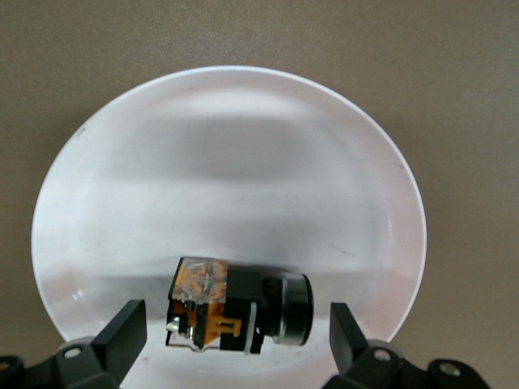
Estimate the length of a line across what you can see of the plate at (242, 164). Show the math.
Real span ≈ 17.6 cm
Edges: (32, 228), (425, 226)
Span in pixels = √((425 − 32)² + (228 − 226)²) = 393 px
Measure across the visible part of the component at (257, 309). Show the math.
Real span ≈ 6.6 cm
Edges: (169, 300), (312, 315)
Span in pixels = √((312 − 169)² + (315 − 300)²) = 144 px
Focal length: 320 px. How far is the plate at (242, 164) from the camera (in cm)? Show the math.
Distance = focal length × real span / span in pixels = 320 × 17.6 / 393 = 14.3 cm
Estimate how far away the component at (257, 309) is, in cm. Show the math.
Distance = focal length × real span / span in pixels = 320 × 6.6 / 144 = 14.7 cm
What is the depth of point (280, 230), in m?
0.164
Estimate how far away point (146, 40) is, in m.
0.135
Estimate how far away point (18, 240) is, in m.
0.158
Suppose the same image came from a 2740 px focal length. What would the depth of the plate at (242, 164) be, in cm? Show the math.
Distance = focal length × real span / span in pixels = 2740 × 17.6 / 393 = 122.7 cm
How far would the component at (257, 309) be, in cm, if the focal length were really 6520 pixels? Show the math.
Distance = focal length × real span / span in pixels = 6520 × 6.6 / 144 = 298.8 cm
